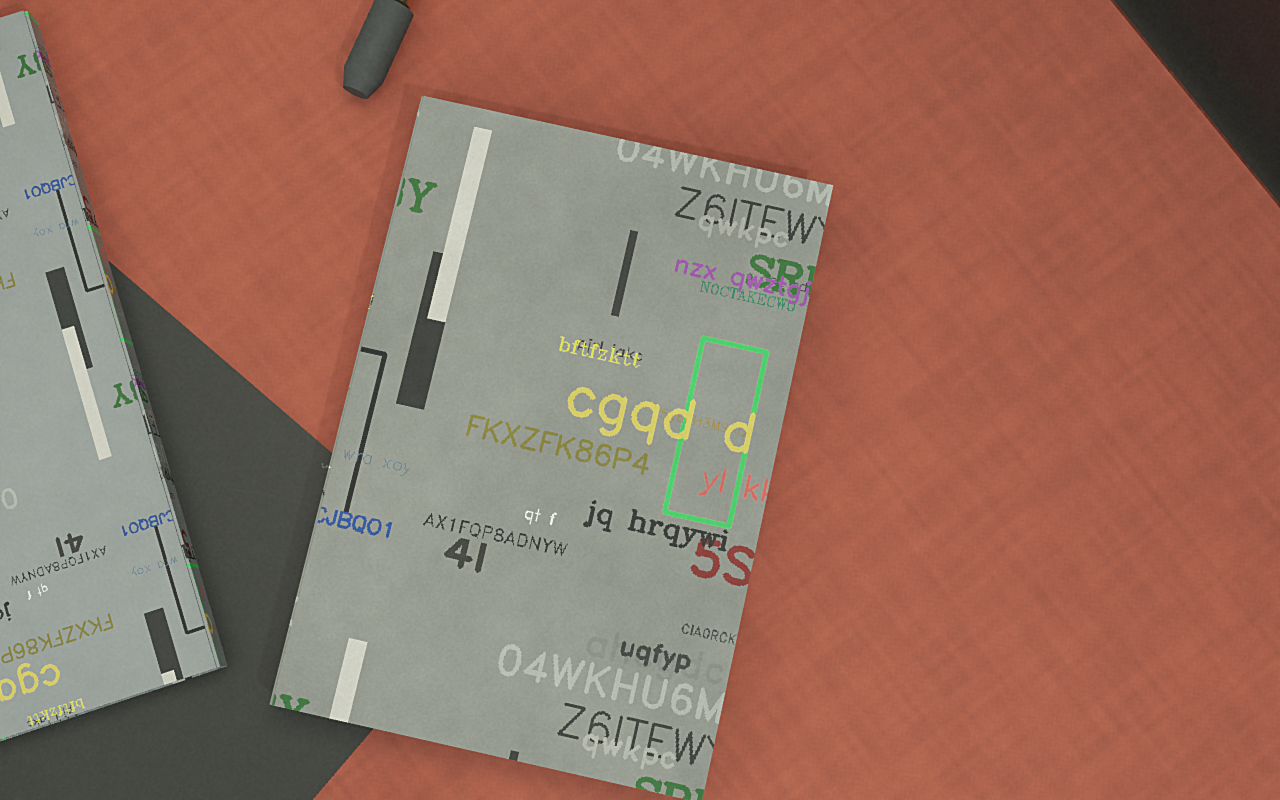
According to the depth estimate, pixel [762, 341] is 57.7 cm from the camera.
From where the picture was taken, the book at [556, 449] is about 57.1 cm away.
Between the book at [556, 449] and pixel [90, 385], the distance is 16.1 cm.
